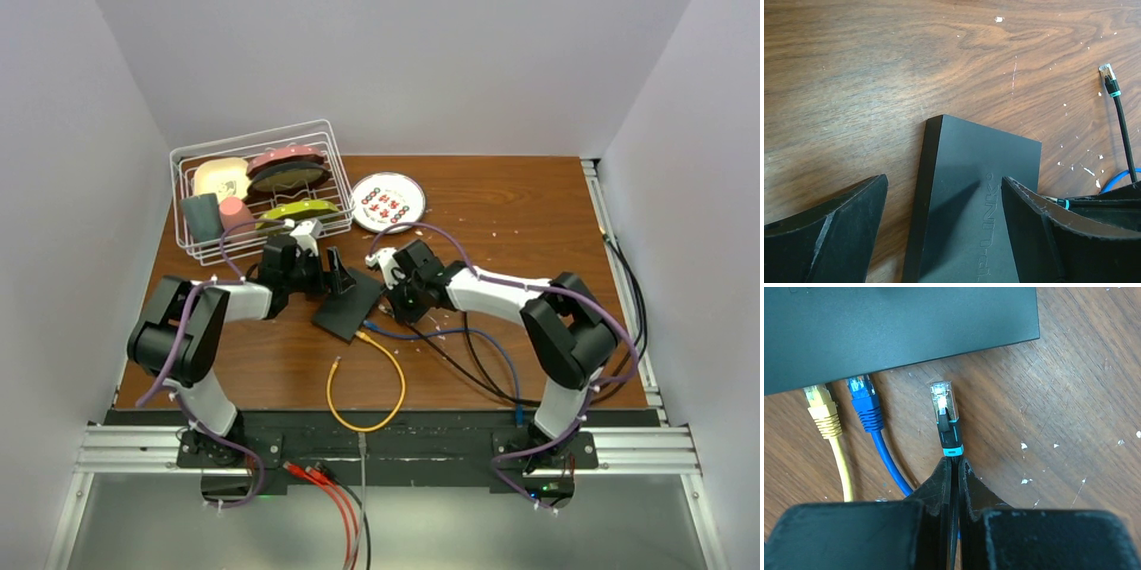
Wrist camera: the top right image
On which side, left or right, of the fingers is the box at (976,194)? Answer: Right.
